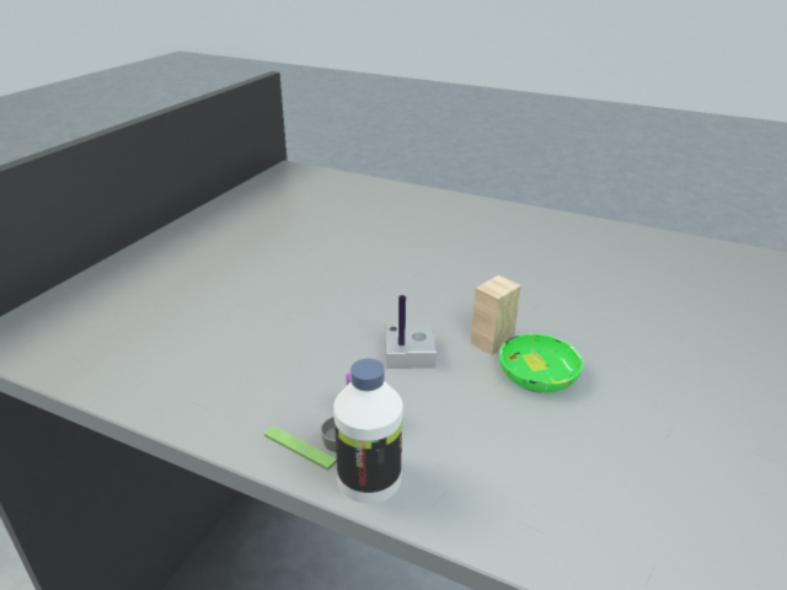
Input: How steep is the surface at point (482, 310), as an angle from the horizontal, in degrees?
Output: 90 deg
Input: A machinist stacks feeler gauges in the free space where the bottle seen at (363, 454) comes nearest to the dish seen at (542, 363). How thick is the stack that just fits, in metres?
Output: 0.181 m
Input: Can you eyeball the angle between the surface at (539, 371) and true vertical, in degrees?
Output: 90 deg
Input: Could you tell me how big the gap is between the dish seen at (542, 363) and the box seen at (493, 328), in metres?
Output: 0.011 m
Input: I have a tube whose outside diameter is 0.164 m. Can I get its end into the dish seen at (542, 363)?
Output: no
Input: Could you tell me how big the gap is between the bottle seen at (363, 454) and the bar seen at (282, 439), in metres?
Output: 0.009 m
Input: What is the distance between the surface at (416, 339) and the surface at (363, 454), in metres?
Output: 0.259 m
